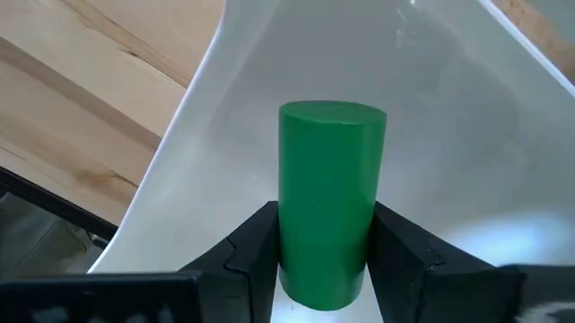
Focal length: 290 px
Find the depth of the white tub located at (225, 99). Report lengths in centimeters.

about 14 centimeters

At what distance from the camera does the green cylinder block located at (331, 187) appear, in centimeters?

about 8 centimeters

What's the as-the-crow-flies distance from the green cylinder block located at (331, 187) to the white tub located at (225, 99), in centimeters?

about 9 centimeters

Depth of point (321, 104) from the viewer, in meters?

about 0.09 meters

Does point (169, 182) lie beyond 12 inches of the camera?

no

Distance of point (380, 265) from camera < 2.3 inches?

no

